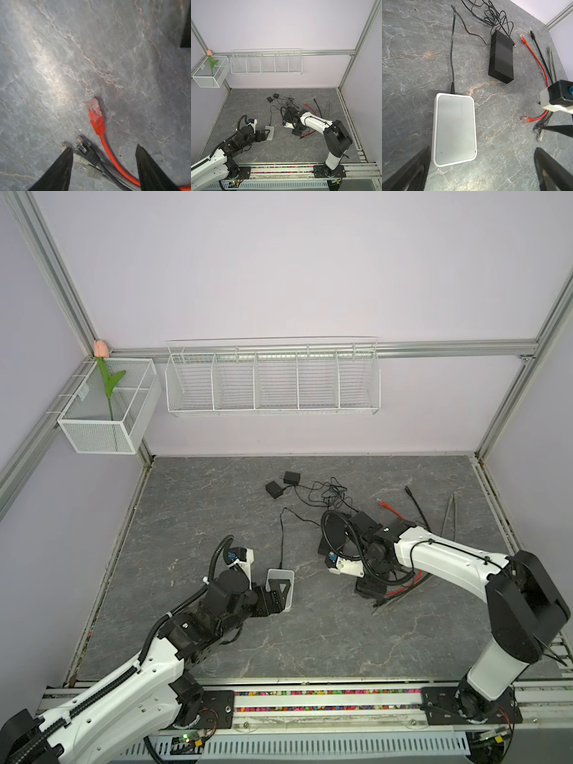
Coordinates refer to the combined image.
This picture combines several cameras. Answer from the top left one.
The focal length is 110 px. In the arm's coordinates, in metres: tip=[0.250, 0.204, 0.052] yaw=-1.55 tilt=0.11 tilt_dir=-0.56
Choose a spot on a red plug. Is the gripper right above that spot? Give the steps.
Red plug: pixel (95, 112)
Where the gripper would land: (101, 126)
Gap right in the picture ≈ -0.007 m
Gap up in the picture ≈ 0.016 m
Picture right, in the arm's axes = (cos(yaw), sin(yaw)) = (cos(-1.55), sin(-1.55)) = (0.021, -1.000)
Picture up, in the arm's axes = (-sin(yaw), cos(yaw)) = (1.000, 0.021)
Move = gap right × picture right + gap up × picture up = -0.007 × (0.021, -1.000) + 0.016 × (1.000, 0.021) = (0.016, 0.007) m
New position = tip + move = (0.250, 0.204) + (0.016, 0.007) = (0.266, 0.211) m
Distance to move = √(0.016² + 0.007²) = 0.017 m
Lined up (within 0.02 m)? 0.017 < 0.02, so yes
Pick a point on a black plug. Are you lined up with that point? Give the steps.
Black plug: pixel (82, 146)
Where the gripper would land: (101, 126)
Gap right in the picture ≈ -0.025 m
Gap up in the picture ≈ -0.030 m
Picture right, in the arm's axes = (cos(yaw), sin(yaw)) = (cos(-1.55), sin(-1.55)) = (0.021, -1.000)
Picture up, in the arm's axes = (-sin(yaw), cos(yaw)) = (1.000, 0.021)
Move = gap right × picture right + gap up × picture up = -0.025 × (0.021, -1.000) + (-0.030) × (1.000, 0.021) = (-0.031, 0.024) m
New position = tip + move = (0.250, 0.204) + (-0.031, 0.024) = (0.219, 0.228) m
Distance to move = √((-0.031)² + 0.024²) = 0.039 m
Lined up (within 0.02 m)? 0.039 ≥ 0.02, so no
